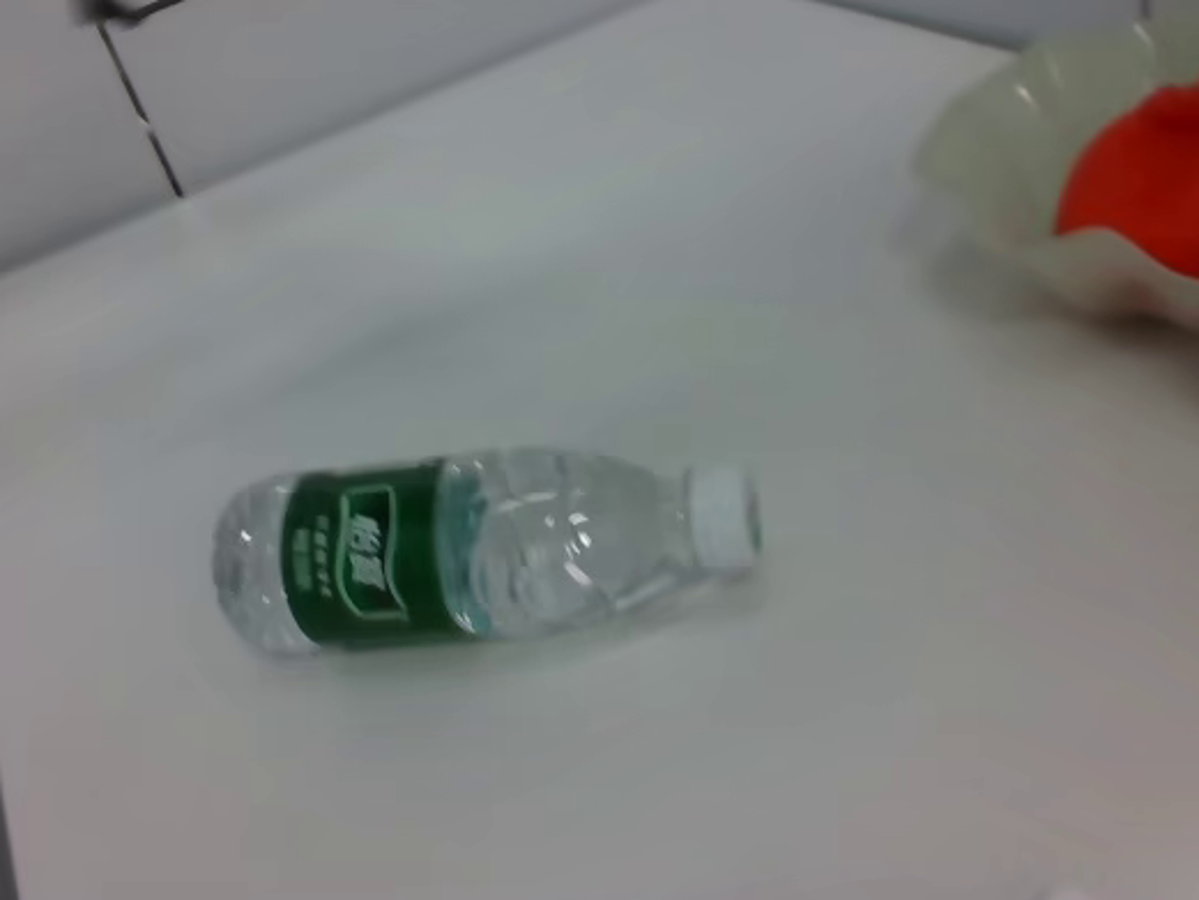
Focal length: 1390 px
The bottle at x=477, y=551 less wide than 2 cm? no
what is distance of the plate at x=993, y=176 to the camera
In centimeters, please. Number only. 56.7
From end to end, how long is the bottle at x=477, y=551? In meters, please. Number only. 0.182
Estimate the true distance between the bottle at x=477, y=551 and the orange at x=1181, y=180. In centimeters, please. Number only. 27.2
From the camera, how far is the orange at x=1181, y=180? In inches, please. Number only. 19.0
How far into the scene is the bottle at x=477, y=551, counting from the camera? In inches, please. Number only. 16.9
